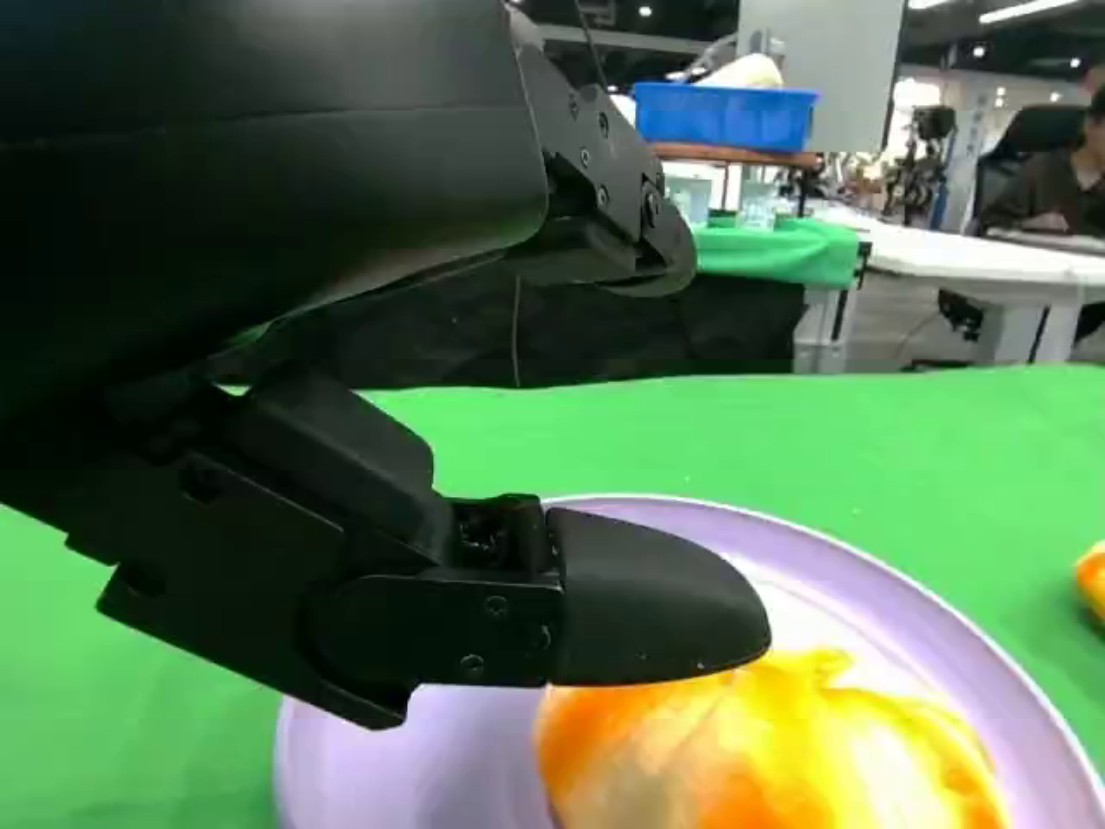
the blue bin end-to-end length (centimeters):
23.3
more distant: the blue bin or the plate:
blue bin
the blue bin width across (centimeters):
7.2
